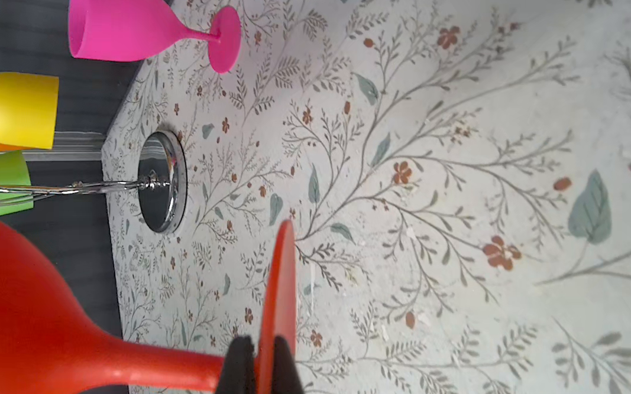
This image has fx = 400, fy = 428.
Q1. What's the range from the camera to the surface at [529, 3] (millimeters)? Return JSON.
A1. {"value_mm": 225}

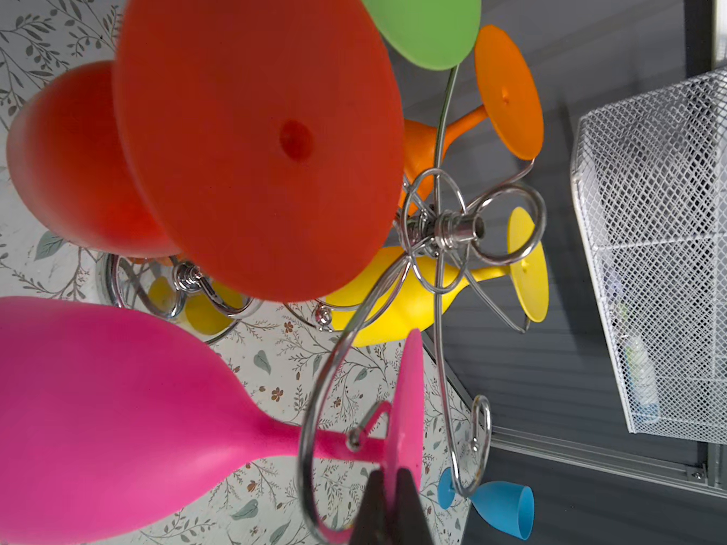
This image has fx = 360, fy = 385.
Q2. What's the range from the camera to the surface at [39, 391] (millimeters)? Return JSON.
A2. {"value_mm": 111}

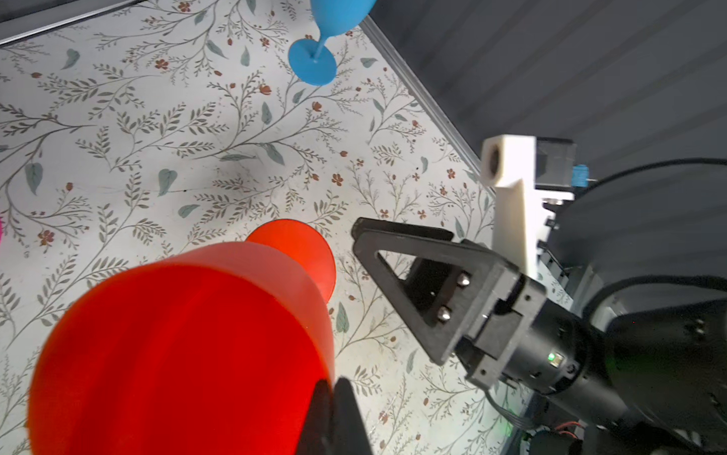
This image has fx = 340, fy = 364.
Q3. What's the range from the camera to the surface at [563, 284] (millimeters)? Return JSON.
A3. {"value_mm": 623}

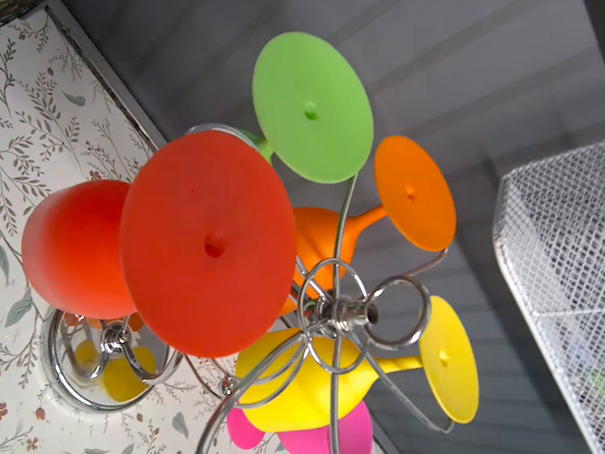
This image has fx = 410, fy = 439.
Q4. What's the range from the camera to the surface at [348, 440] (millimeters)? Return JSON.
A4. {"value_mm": 478}

